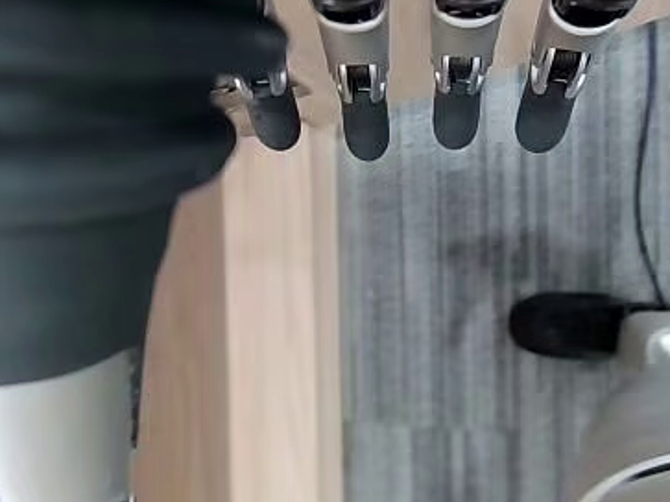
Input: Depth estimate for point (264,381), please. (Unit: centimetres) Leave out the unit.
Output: 63.2
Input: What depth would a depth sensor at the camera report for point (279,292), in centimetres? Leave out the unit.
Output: 62.8
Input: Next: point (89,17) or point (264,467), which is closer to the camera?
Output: point (89,17)
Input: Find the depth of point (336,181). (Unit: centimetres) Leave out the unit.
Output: 67.1
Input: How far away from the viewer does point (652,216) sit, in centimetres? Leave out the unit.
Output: 55.0
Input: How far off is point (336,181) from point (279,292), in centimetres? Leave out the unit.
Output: 14.6
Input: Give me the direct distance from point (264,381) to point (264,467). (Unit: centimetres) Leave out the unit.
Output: 9.5
